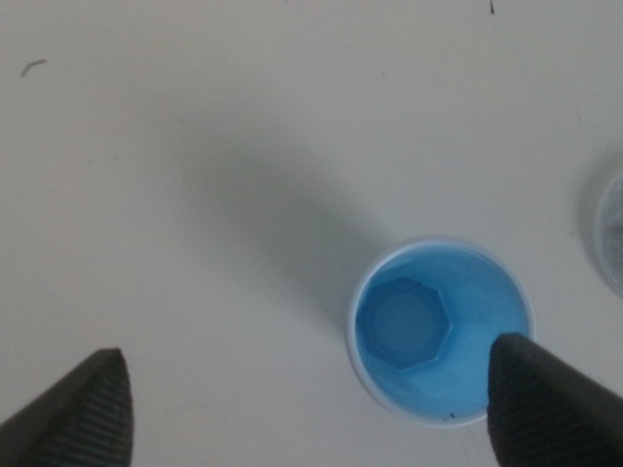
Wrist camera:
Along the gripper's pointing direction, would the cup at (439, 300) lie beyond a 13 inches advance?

No

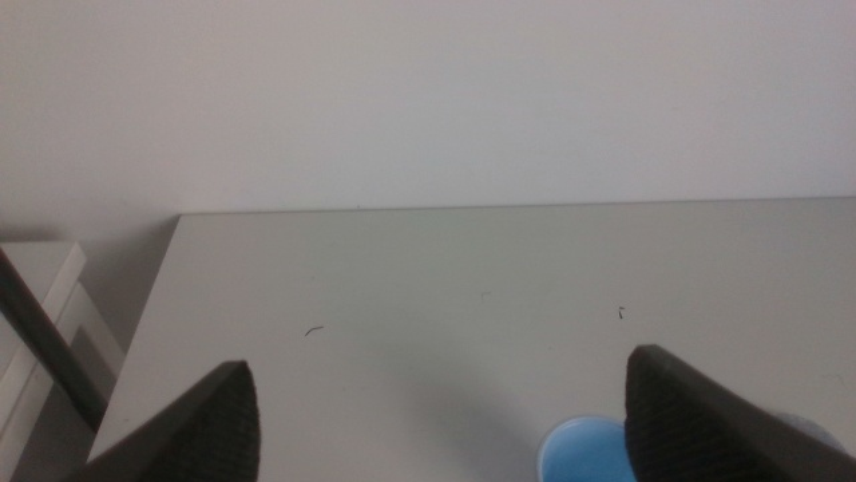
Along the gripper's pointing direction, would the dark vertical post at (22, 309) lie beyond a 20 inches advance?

No

